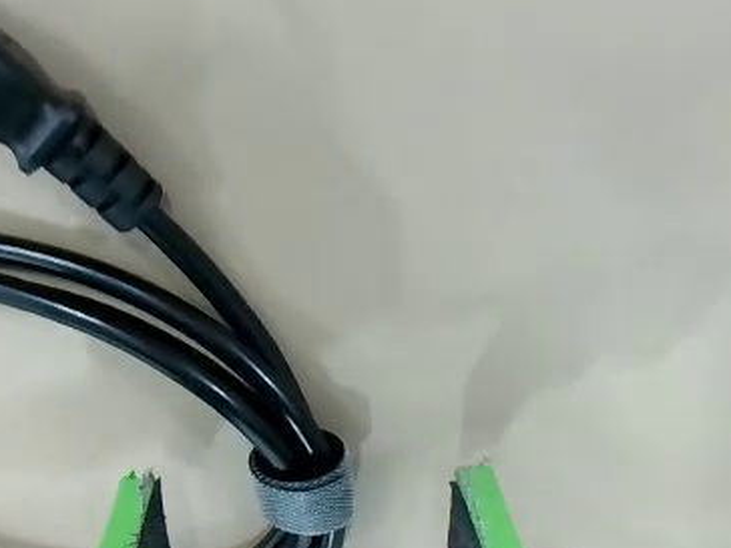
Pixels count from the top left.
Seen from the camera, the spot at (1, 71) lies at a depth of 108 millimeters.
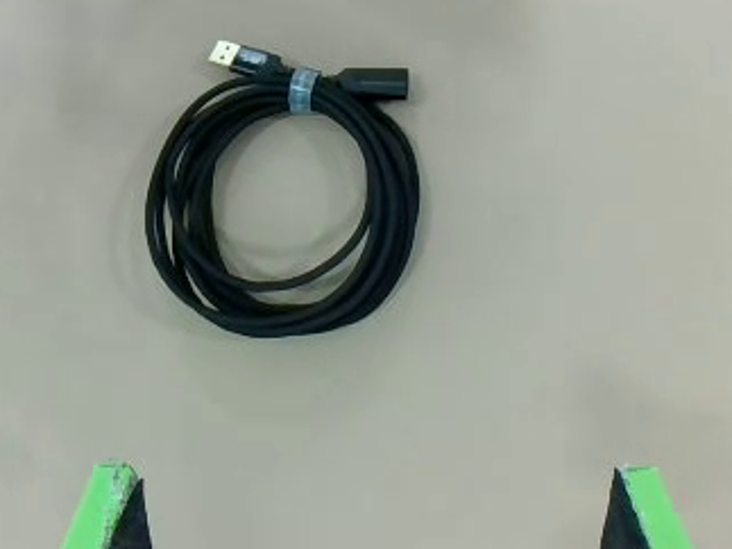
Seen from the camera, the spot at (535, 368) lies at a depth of 373 millimeters.
